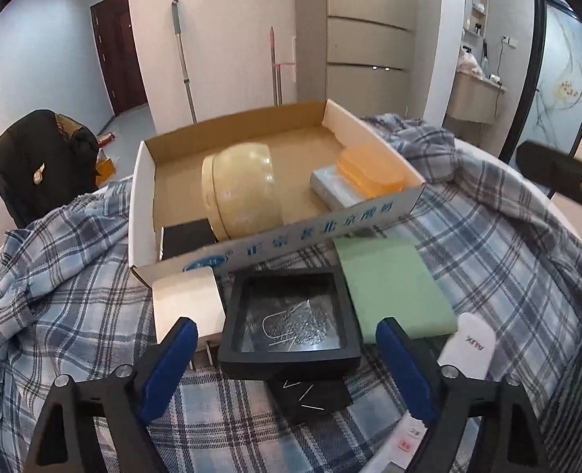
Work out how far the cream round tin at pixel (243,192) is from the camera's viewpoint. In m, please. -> approx. 0.145 m
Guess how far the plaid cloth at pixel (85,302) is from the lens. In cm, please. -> approx. 15.5 cm
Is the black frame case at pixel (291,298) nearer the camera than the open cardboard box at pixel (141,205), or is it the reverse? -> the black frame case
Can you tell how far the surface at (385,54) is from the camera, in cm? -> approx. 93.8 cm
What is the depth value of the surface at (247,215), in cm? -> approx. 14.8 cm
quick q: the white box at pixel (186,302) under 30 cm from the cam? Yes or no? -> yes
